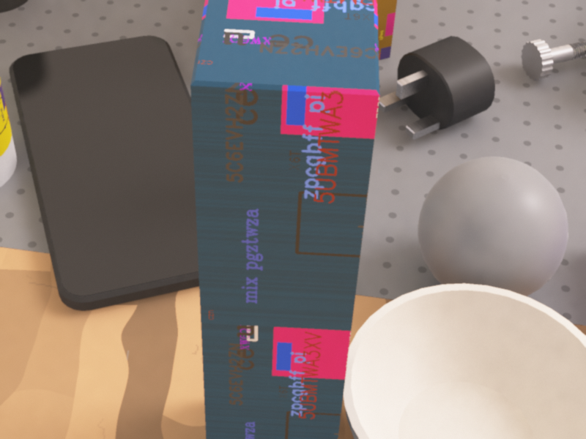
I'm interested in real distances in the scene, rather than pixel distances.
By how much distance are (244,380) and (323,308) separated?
3.9cm

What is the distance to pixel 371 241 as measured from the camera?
436 millimetres

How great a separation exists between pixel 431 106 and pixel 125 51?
0.150m

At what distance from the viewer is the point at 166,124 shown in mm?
471

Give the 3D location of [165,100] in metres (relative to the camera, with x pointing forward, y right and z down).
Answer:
(0.482, -0.059, -0.055)

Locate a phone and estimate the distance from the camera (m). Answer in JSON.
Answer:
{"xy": [111, 168], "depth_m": 0.449}

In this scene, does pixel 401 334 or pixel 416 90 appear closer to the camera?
pixel 401 334

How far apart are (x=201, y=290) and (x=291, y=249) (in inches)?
1.10

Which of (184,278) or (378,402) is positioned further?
(184,278)

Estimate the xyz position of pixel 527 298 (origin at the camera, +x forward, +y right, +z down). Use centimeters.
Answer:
(37.3, 8.3, 2.8)

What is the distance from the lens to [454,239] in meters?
0.381

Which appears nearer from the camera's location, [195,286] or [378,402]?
[378,402]

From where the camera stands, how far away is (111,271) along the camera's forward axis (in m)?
0.409

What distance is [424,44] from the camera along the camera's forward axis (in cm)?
53.3

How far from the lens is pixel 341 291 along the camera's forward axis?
0.262 meters

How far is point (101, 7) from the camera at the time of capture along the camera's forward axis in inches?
21.48

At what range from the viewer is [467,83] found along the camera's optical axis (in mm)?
468

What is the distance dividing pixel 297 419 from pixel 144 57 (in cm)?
25.3
